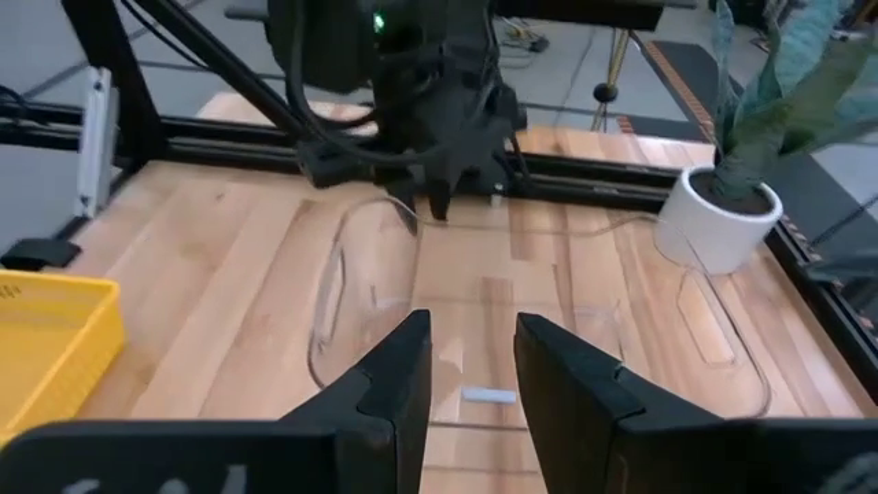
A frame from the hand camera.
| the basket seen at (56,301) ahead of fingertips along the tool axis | 20 cm |
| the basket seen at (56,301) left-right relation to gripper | left |
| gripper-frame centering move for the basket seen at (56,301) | 30 cm left / 10 cm down |
